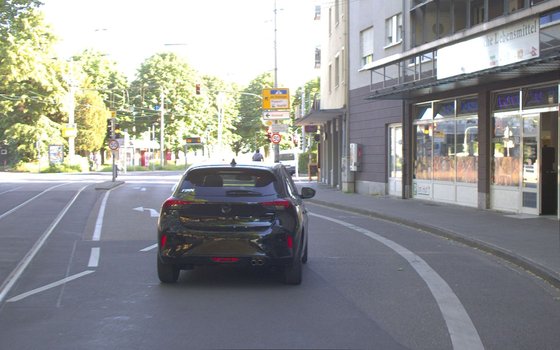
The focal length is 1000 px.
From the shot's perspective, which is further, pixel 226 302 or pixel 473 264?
pixel 473 264

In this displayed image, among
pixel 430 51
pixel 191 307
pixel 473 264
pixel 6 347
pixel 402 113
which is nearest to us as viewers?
pixel 6 347

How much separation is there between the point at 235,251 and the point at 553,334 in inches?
139

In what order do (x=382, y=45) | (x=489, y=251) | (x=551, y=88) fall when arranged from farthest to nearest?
1. (x=382, y=45)
2. (x=551, y=88)
3. (x=489, y=251)

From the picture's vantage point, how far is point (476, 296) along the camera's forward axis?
11259 millimetres

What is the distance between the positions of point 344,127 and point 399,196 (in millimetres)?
12868

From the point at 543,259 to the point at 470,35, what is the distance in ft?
44.5

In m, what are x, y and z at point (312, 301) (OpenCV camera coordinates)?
(0.37, 1.38, 10.70)

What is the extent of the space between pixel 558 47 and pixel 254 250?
511 inches

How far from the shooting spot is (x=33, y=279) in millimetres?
12399

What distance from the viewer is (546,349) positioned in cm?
828

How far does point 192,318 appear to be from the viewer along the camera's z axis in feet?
31.2

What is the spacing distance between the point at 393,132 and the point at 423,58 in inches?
301

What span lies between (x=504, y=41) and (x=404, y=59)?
6.95 meters

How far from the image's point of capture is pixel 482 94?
2619 centimetres

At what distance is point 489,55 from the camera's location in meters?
22.1

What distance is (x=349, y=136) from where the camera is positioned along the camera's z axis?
141 ft

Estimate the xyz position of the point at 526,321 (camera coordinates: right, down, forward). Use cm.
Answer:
(238, 143, 955)

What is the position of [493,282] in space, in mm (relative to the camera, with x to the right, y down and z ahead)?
(2700, 1381, 12533)

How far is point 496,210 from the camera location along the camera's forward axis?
82.2ft

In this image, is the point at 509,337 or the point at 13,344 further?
the point at 509,337

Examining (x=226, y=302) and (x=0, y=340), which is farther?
(x=226, y=302)

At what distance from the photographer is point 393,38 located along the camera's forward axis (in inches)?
1352
